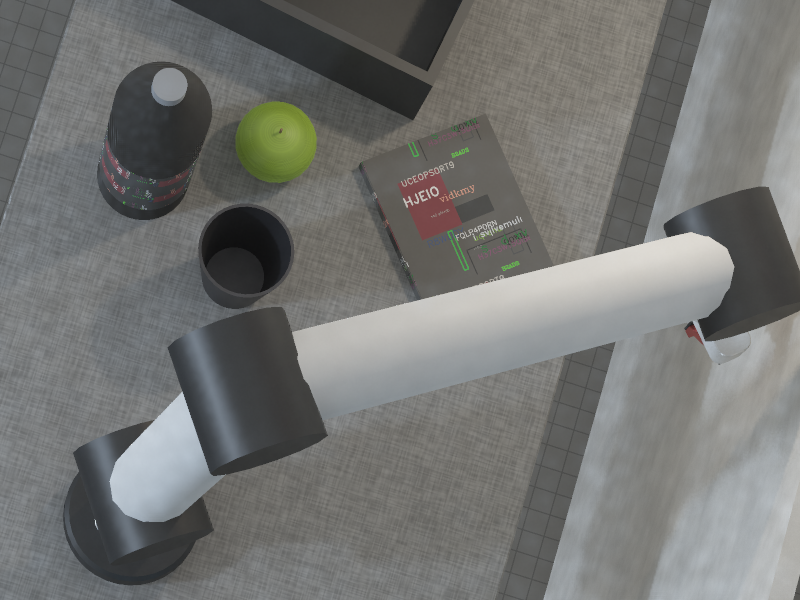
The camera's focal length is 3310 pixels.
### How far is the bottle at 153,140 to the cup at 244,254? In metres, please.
0.27

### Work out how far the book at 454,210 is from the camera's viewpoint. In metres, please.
3.18

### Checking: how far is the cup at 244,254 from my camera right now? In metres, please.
3.15

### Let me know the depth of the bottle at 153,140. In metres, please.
2.91

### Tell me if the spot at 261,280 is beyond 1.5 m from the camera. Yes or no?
yes

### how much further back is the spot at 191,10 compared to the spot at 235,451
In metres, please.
0.67

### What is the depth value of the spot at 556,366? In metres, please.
3.18

